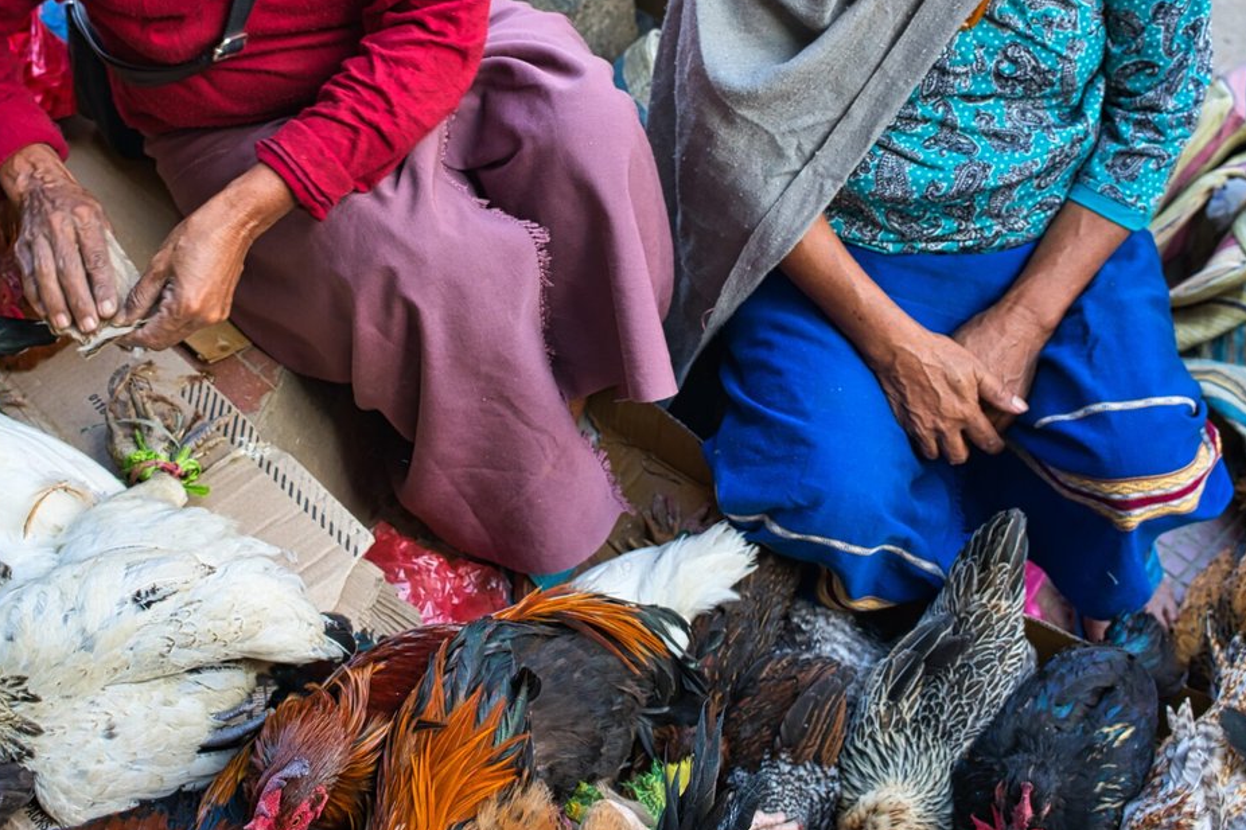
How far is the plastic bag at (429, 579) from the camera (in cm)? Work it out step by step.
Opposite edges: (365, 552), (503, 609)
Physical span ≈ 30.1 cm
Span in pixels = √((503 − 365)² + (609 − 552)²) = 149 px
Focal length ≈ 1450 px
Depth = focal length × physical span ÷ span in pixels = 1450 × 30.1 ÷ 149 = 292.9 cm
